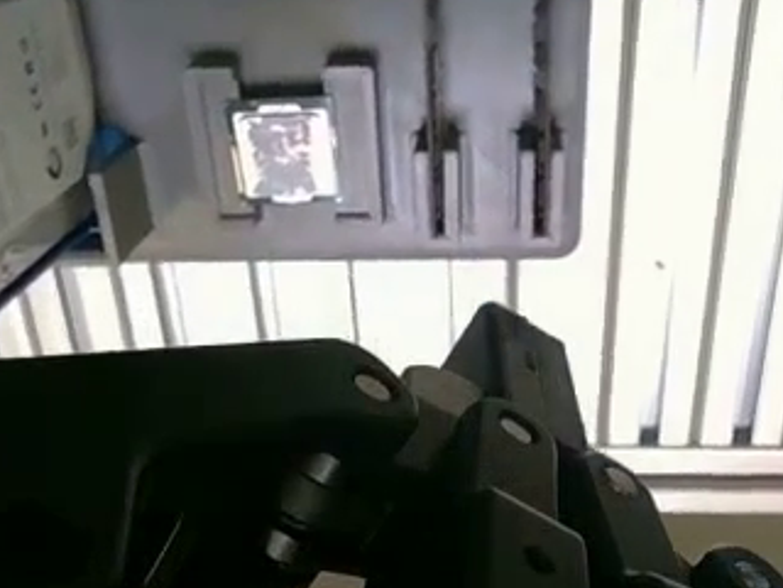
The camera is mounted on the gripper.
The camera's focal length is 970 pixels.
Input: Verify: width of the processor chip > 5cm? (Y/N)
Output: N
